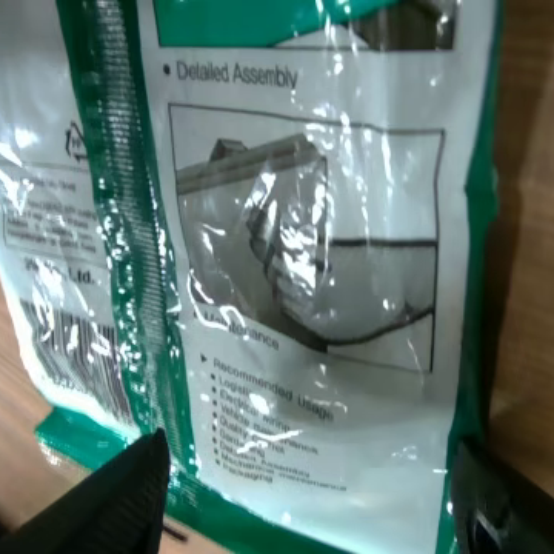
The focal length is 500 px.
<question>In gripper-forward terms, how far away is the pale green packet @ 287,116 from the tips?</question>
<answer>~1.2 centimetres</answer>
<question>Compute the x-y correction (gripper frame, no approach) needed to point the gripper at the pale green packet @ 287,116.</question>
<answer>left 0.4 centimetres, up 6.1 centimetres</answer>
